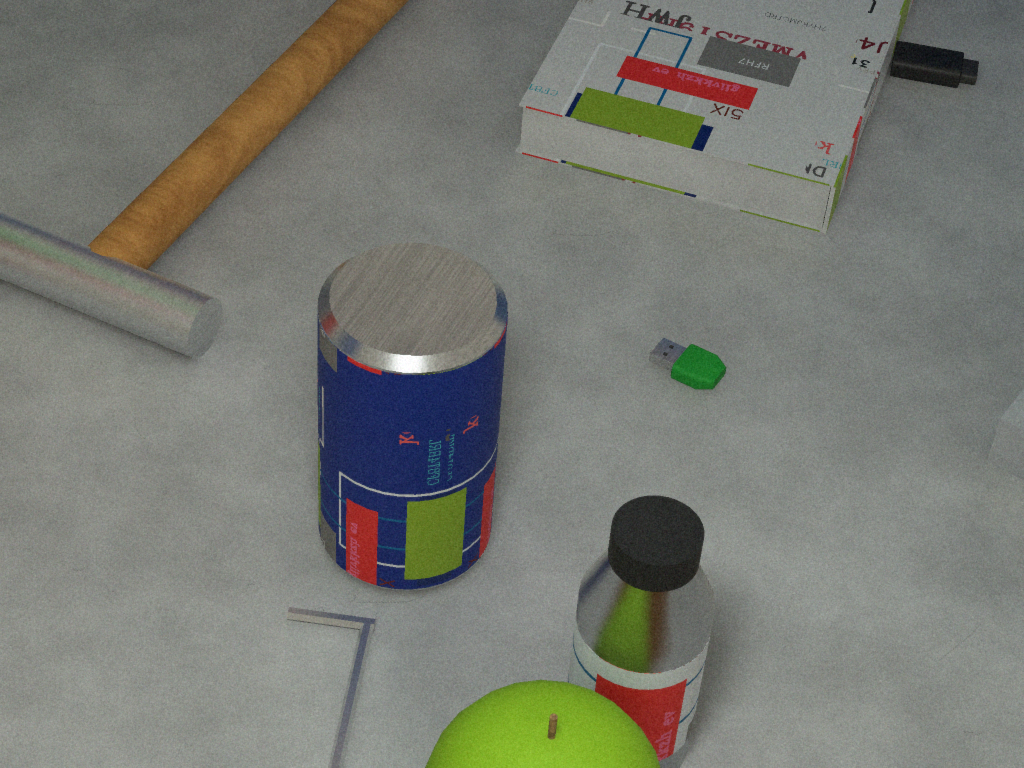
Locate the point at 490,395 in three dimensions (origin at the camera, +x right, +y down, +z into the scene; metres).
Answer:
(-0.008, 0.004, 0.765)

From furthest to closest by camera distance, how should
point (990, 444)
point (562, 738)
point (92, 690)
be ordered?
point (990, 444), point (92, 690), point (562, 738)

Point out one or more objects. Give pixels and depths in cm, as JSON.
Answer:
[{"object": "bottle", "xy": [647, 621], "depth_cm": 70.3}, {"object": "can", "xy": [408, 413], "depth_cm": 74.8}]

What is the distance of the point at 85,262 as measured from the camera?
0.900m

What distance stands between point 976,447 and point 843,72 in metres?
0.219

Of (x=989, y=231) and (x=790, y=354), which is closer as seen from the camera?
(x=790, y=354)

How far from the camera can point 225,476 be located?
2.806 feet

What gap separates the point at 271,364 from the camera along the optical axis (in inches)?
35.48

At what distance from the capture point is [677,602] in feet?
2.307

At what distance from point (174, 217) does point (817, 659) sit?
334mm

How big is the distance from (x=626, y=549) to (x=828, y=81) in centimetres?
39.3

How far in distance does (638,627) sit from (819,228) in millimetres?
329

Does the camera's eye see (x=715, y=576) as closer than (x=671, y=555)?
No

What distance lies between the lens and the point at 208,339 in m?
0.902

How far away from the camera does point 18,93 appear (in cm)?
101.9

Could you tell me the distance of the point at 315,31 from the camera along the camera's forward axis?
102.4cm

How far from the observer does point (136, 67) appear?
1.038 meters

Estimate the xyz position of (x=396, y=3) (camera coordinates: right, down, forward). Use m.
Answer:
(-0.056, -0.185, 1.062)
